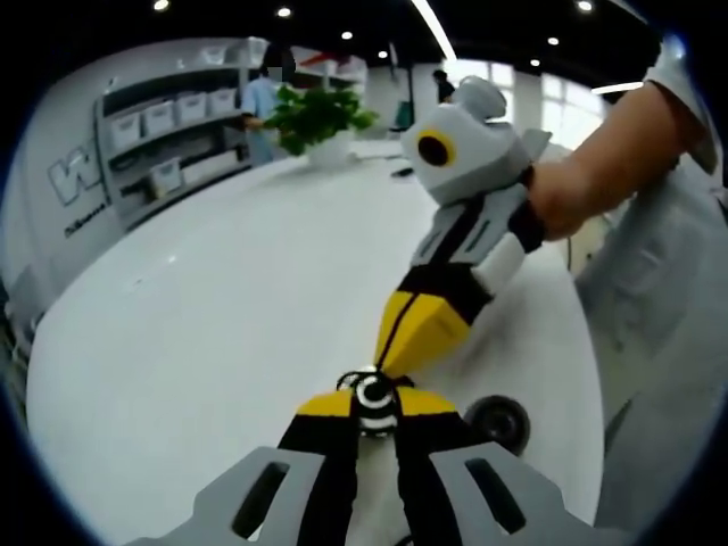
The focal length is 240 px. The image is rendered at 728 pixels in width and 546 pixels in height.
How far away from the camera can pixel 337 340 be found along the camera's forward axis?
0.581ft

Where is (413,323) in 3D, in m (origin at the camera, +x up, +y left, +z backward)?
(-0.022, -0.021, -0.115)

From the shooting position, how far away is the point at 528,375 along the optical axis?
0.442 ft

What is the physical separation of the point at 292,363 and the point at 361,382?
0.061m

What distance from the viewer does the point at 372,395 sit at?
0.120 m

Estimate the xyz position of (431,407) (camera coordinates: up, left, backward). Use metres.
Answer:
(-0.052, -0.025, -0.085)

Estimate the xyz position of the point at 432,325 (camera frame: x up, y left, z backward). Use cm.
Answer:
(-2.2, -3.0, -11.0)

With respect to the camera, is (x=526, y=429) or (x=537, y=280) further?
(x=537, y=280)

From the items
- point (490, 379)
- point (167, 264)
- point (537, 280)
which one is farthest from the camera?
point (167, 264)

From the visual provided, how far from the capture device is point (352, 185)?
531 millimetres

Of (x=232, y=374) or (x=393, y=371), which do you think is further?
(x=232, y=374)

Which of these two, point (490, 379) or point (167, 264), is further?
point (167, 264)

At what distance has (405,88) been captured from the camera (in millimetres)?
3214

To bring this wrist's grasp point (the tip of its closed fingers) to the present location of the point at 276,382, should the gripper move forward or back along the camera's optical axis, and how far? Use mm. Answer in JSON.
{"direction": "forward", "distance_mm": 32}

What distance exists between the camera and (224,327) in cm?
19.1

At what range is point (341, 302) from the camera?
0.213 meters

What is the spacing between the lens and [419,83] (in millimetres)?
3392

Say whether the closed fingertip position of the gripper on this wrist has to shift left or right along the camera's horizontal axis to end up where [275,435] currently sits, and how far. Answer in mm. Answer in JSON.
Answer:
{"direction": "left", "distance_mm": 60}

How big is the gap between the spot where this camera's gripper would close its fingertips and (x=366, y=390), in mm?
9

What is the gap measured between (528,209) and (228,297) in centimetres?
27.3

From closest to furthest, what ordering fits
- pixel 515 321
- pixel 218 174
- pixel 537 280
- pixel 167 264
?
pixel 515 321 → pixel 537 280 → pixel 167 264 → pixel 218 174

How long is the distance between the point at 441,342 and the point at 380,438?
6.6 centimetres

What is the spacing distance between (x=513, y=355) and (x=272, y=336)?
7.47 inches

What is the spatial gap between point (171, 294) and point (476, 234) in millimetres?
341

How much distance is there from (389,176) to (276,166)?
0.665 meters

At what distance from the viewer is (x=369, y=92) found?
11.664 feet

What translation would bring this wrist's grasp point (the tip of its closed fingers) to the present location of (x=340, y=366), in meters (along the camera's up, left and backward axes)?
(-0.002, 0.023, -0.042)
